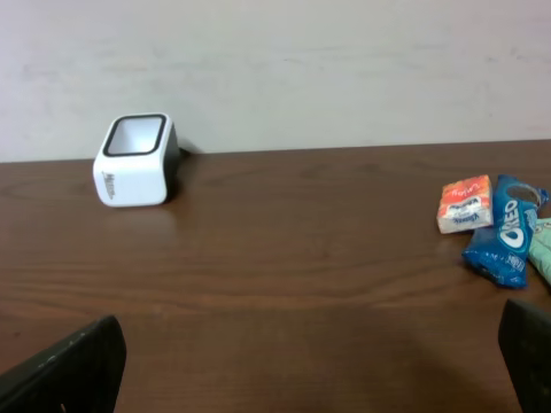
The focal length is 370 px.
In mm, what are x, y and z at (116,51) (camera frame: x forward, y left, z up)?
(557, 230, 227)

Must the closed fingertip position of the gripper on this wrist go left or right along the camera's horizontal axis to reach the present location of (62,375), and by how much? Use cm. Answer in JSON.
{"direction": "left", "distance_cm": 4.8}

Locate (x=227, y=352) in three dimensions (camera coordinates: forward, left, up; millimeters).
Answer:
(292, 36, -114)

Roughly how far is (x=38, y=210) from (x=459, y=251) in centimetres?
52.0

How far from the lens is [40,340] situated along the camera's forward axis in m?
0.322

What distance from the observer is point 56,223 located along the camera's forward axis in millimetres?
480

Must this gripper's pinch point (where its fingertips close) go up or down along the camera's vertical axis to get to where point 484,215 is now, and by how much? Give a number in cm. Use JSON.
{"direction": "up", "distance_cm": 2.6}

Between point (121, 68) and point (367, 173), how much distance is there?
398 millimetres

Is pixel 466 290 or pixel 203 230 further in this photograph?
pixel 203 230

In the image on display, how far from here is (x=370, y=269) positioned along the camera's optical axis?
14.08 inches

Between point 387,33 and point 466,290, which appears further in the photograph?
point 387,33

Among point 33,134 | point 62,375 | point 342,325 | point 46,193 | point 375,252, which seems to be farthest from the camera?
point 33,134

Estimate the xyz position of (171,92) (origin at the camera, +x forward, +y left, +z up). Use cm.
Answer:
(58.3, 15.8, 17.6)

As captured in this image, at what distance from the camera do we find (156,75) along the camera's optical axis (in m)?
0.571

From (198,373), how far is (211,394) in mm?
21

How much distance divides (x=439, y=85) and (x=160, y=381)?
532 mm

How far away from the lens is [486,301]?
0.310 metres

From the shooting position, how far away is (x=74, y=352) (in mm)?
79

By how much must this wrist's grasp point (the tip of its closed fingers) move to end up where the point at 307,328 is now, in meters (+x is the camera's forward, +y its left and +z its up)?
(0.210, -0.020, -0.066)

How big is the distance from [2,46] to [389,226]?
60.3 cm

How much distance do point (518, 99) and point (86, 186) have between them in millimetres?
668

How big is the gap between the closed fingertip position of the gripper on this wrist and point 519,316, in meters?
0.052

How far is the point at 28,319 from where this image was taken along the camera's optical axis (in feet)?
1.128

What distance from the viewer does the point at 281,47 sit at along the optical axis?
0.537 metres

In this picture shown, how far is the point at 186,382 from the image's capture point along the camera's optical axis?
0.274 metres

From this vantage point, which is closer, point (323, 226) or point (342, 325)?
point (342, 325)

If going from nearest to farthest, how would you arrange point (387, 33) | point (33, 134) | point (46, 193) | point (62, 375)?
point (62, 375), point (387, 33), point (46, 193), point (33, 134)
